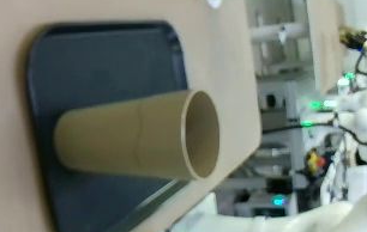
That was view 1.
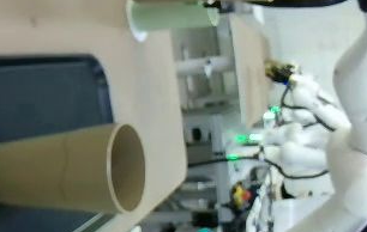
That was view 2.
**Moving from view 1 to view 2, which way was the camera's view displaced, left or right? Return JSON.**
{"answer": "right"}

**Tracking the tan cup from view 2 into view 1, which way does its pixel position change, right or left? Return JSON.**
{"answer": "right"}

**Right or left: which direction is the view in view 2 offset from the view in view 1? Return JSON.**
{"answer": "right"}

